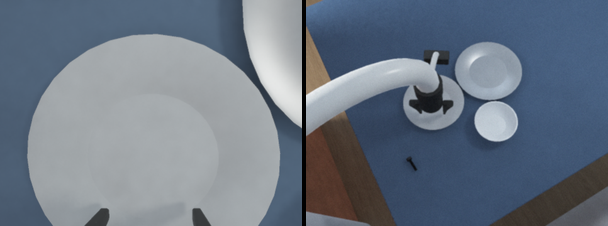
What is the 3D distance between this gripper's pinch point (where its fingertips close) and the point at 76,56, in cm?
12.9

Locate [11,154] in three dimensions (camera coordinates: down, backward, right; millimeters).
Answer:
(34, -165, -113)

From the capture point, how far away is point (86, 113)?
144 millimetres

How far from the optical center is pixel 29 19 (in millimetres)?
148

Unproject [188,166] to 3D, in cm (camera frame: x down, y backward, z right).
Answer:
(4.1, -14.5, 3.0)

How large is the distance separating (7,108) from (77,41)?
0.078 meters

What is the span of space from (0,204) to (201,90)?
191 millimetres

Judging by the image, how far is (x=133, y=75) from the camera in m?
0.135

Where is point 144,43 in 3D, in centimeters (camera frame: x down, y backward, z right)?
(-4.5, -12.6, -0.4)

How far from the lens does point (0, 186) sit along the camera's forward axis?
0.170m

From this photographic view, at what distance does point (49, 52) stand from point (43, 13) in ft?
0.092

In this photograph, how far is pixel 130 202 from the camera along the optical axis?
155mm

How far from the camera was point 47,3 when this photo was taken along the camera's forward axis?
0.145m

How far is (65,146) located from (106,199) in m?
0.053

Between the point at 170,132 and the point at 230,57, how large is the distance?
7.0cm

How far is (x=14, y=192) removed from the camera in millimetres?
169

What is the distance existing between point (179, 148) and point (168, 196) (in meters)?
0.040

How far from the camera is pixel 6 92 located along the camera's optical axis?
15.8 centimetres

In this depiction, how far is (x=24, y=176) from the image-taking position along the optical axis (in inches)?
6.56
